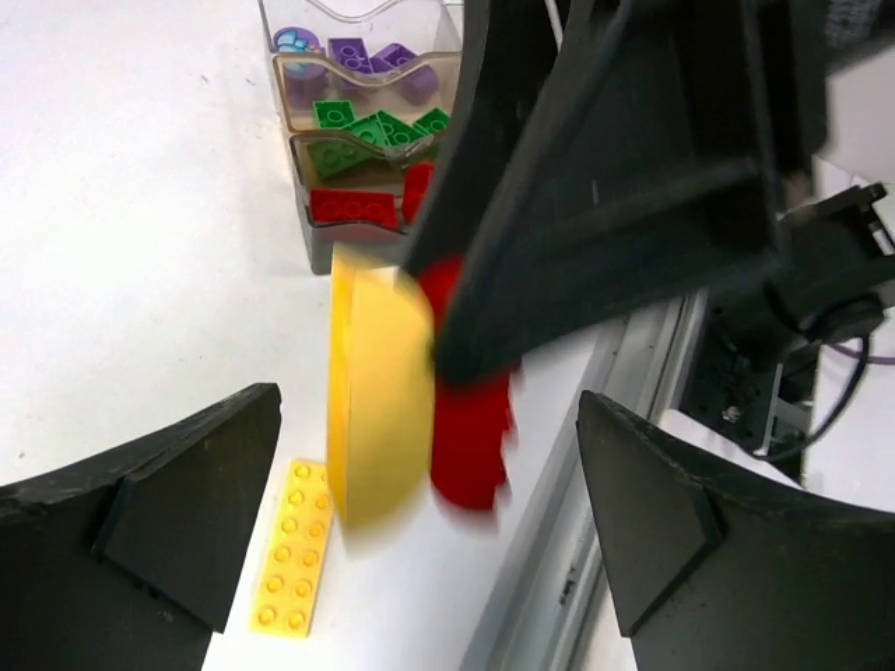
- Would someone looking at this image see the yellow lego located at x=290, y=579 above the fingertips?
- No.
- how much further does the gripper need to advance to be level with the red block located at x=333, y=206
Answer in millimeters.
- Still 252 millimeters.
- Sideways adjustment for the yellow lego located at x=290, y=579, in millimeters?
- From here, 83 millimeters left.
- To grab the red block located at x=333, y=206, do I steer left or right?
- left
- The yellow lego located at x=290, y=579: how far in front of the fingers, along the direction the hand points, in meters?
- The yellow lego located at x=290, y=579: 0.009 meters.
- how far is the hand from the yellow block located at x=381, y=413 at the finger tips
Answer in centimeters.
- roughly 3.3 centimeters
